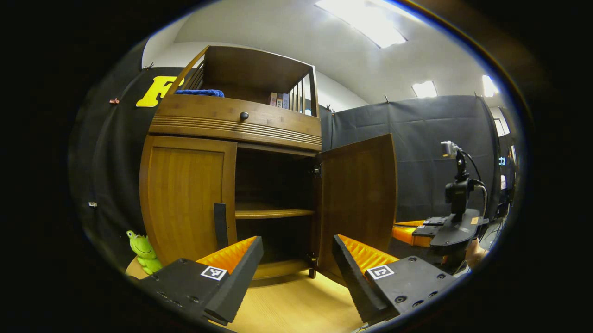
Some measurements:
Question: Depth check: which is nearer the camera, the surface at 191,151 or the surface at 414,190?
Answer: surface at 191,151

Question: Let me know the depth of the surface at 401,77. Use inches. Number only.
Answer: 66.6

Question: The surface at 263,137 vs the surface at 281,208, which is nearer the lens?
Answer: surface at 263,137

Question: Pick the farther one: the surface at 392,95 or the surface at 287,265.
Answer: surface at 392,95

Question: Quick check: how far is the surface at 263,137 from the surface at 401,77 in inches? Number only.
Answer: 119.0

